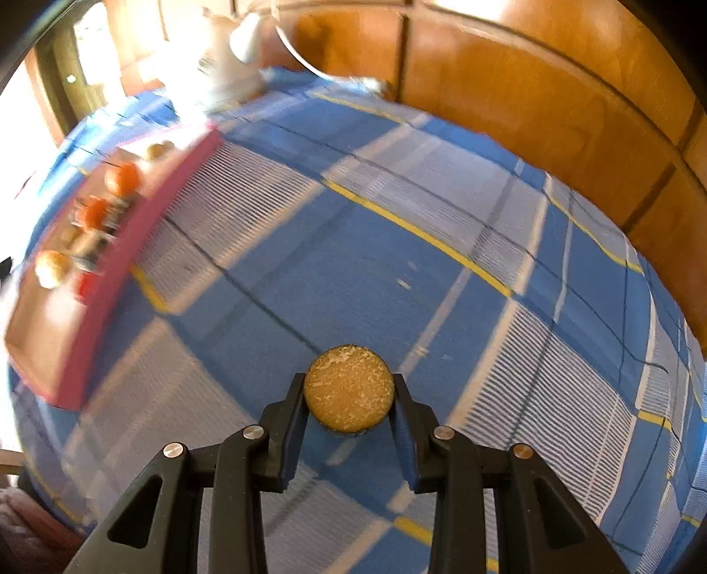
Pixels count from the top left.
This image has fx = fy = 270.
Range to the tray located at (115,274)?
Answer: 14.1 cm
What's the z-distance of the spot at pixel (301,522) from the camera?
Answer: 10.3 cm
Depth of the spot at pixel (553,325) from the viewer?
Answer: 15.5 cm
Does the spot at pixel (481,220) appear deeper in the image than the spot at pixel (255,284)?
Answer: yep
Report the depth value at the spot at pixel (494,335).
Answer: 15.2 cm
